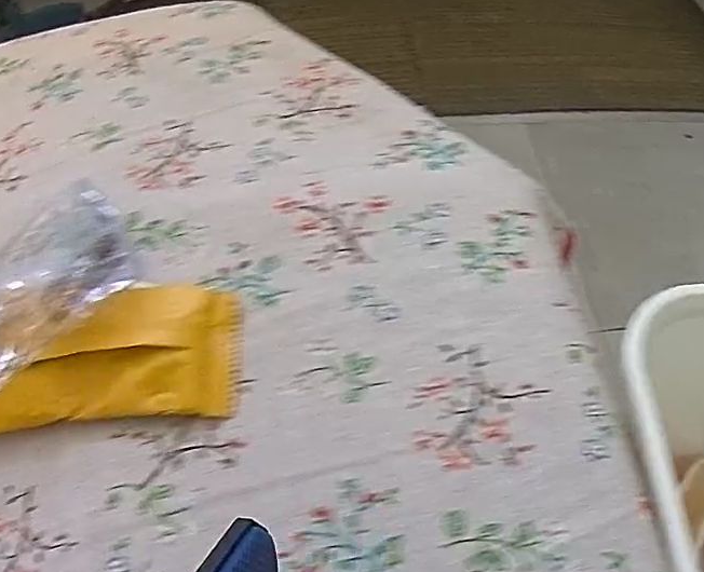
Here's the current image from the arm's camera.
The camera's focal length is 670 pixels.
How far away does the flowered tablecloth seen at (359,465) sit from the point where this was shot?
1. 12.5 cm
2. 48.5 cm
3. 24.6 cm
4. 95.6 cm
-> 3. 24.6 cm
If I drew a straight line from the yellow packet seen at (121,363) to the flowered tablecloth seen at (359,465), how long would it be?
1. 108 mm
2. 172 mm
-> 1. 108 mm
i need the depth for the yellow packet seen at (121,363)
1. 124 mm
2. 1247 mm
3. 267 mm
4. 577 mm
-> 3. 267 mm
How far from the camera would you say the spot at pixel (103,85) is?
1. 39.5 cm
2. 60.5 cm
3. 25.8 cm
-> 1. 39.5 cm
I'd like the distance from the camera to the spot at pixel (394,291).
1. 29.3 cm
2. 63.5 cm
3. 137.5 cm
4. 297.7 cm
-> 1. 29.3 cm
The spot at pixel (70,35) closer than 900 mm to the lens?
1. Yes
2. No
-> 1. Yes
